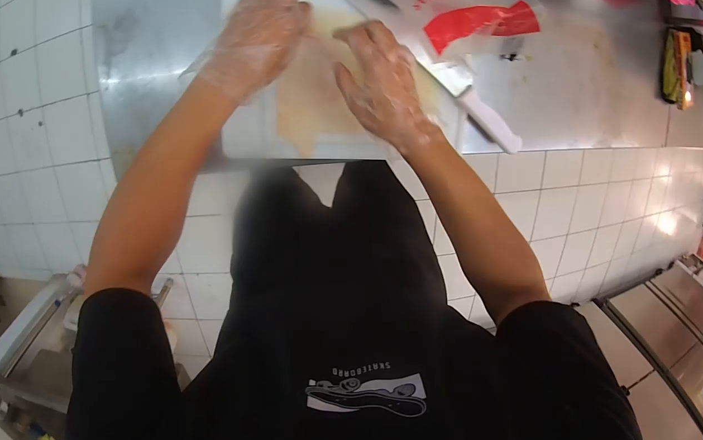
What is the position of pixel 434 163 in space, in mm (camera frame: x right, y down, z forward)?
(91, -59, 358)

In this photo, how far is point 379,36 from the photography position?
337 mm

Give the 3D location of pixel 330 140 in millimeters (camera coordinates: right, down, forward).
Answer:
(-28, -108, 455)

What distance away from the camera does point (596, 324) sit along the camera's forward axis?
2.108m

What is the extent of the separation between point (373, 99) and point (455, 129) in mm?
187

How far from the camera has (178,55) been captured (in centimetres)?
39.2

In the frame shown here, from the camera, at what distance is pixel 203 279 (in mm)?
1581

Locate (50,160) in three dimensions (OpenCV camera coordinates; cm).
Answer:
(-144.8, -25.8, 116.3)

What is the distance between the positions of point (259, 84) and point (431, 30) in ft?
0.597

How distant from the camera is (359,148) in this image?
1.536ft

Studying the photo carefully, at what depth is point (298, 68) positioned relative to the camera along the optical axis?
1.362 ft

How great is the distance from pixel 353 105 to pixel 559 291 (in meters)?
2.199

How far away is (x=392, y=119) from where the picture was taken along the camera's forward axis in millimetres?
349

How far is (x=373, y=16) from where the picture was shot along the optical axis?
39.5 centimetres

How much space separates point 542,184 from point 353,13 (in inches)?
62.25

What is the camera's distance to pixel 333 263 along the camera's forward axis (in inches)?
42.56
